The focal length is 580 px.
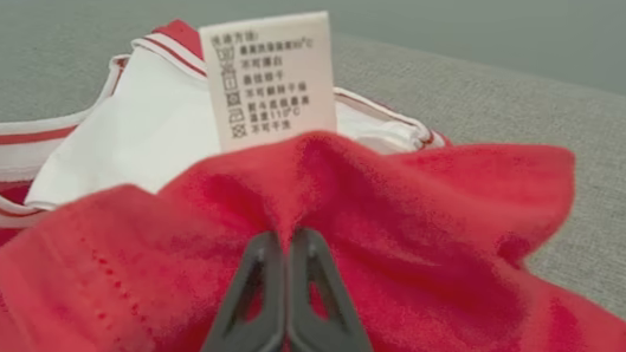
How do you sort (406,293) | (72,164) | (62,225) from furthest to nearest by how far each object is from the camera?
(72,164) > (406,293) > (62,225)

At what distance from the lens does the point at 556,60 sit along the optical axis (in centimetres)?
58.8

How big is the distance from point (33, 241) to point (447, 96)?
0.240 m

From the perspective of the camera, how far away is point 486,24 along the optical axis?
601mm

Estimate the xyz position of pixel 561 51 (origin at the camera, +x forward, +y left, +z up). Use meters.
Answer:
(0.580, -0.235, 0.118)

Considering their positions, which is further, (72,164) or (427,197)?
(72,164)

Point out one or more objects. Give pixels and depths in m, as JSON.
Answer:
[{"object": "white care label", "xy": [268, 77], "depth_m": 0.123}]

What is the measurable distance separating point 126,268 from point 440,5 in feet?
1.877

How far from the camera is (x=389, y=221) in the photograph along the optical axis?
0.114 metres

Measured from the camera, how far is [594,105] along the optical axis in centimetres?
30.0

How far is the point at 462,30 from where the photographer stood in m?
0.619

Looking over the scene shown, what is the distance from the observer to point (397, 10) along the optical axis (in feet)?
2.105

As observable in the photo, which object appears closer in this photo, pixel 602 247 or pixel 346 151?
pixel 346 151

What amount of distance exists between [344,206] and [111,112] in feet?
0.517

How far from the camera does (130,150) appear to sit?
0.226 m

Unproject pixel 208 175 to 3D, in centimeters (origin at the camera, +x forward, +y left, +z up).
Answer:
(11.1, 2.0, 0.0)

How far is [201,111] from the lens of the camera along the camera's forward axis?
0.802 feet

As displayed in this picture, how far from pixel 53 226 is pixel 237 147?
0.136 feet
